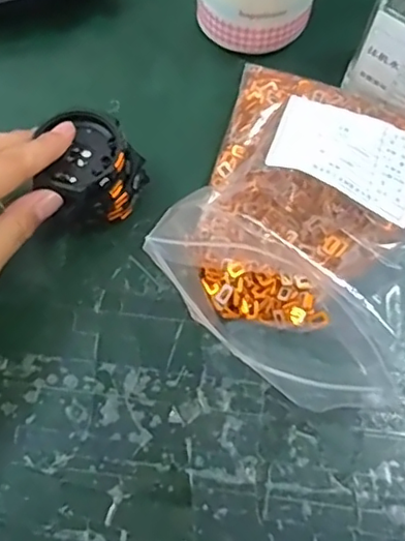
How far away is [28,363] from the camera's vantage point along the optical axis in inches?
12.43

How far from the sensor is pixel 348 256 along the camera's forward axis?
335 millimetres

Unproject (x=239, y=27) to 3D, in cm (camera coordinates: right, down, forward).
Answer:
(2.2, -15.1, 36.3)

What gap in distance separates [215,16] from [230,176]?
108 millimetres

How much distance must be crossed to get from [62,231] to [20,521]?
0.15 meters

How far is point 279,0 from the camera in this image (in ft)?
1.12

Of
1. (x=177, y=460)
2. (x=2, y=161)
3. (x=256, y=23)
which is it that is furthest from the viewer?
(x=256, y=23)

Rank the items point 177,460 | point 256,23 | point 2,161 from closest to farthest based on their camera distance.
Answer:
point 2,161, point 177,460, point 256,23

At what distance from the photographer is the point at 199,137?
0.36m

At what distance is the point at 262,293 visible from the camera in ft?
1.07

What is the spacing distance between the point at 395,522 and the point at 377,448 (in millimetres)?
32

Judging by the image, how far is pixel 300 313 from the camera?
0.32m

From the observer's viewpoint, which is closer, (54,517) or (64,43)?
(54,517)

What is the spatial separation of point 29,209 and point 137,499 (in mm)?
149

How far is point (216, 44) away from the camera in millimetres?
389

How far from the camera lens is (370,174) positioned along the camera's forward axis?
1.031 feet

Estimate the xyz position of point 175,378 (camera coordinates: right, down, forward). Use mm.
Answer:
(-15, 54, 318)

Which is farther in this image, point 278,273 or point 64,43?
point 64,43

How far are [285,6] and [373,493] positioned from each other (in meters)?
0.27

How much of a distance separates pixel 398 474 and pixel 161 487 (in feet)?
0.37

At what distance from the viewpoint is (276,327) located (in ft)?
1.06

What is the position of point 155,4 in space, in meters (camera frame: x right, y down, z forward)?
(-0.033, -0.188, 0.409)
